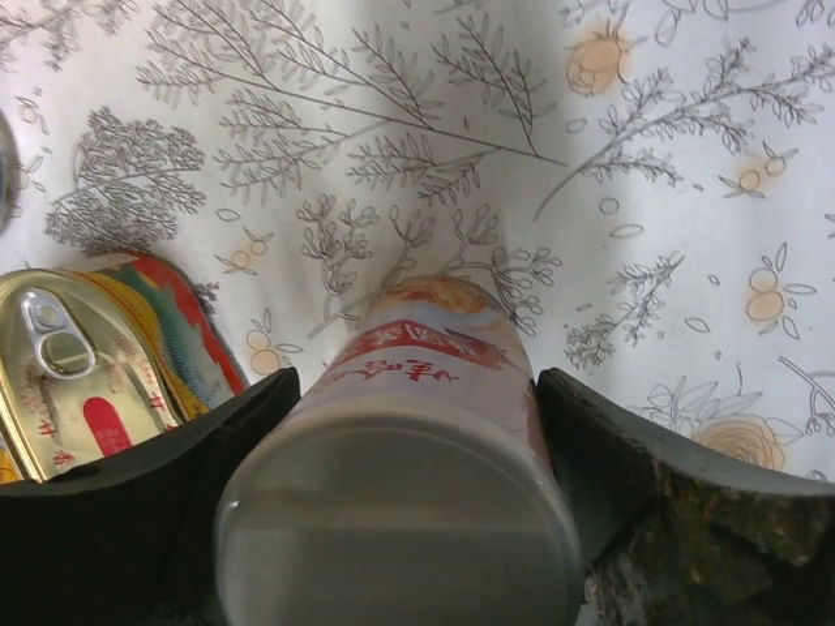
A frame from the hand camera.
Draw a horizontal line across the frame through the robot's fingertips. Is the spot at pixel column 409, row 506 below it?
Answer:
Yes.
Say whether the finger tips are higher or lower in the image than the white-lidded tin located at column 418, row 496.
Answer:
Higher.
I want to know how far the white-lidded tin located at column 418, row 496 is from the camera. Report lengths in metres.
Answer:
Around 0.078 metres.
